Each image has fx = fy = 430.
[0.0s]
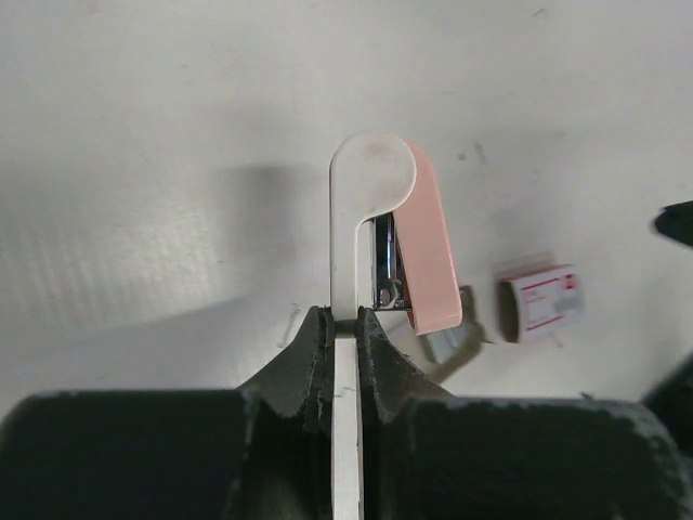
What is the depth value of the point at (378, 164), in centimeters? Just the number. 12.7
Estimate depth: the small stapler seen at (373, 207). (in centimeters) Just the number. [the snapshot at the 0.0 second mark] 12.8
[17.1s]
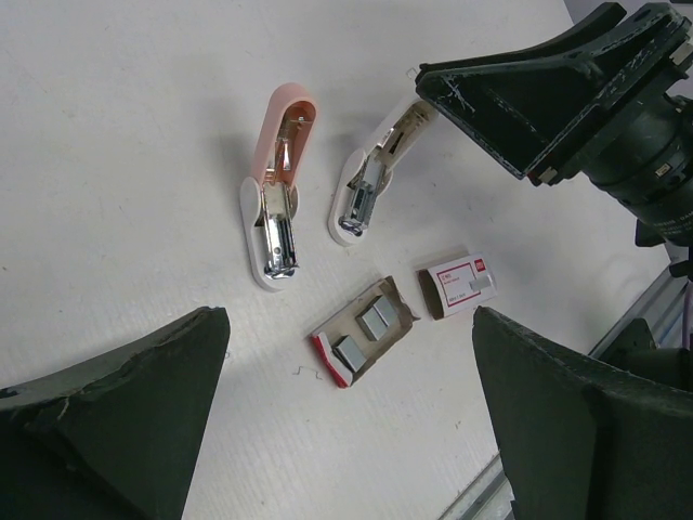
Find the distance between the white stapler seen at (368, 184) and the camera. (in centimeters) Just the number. 28.9
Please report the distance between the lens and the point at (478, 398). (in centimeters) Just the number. 32.7
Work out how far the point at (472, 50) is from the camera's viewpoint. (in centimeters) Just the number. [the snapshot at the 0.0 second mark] 24.8
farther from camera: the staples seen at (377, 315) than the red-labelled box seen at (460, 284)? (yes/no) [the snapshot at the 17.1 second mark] no
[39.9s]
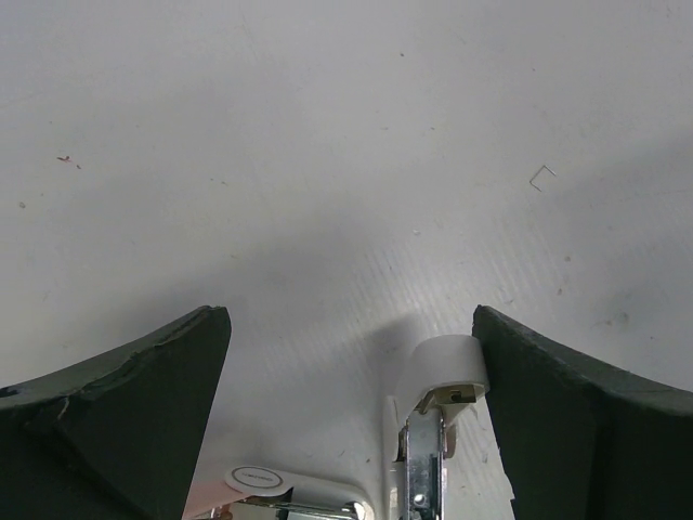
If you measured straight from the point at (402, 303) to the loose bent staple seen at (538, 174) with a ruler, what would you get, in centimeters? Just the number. 9.6
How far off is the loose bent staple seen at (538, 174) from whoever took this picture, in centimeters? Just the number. 21.2
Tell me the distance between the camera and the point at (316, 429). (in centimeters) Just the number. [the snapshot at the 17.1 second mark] 24.7
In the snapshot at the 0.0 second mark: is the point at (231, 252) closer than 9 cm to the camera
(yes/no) no
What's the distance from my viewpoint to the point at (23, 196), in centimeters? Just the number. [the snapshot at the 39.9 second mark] 19.1
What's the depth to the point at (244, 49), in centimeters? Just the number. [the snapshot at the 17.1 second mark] 28.0
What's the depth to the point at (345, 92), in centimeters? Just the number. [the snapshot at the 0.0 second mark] 20.1
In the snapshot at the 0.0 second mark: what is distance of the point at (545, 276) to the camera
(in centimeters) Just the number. 26.7
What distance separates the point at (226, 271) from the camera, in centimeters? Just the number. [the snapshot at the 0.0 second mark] 17.2
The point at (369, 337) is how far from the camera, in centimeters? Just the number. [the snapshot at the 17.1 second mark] 27.8
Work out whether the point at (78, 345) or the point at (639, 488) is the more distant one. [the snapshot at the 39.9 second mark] point at (78, 345)
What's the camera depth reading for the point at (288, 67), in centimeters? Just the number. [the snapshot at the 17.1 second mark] 29.8
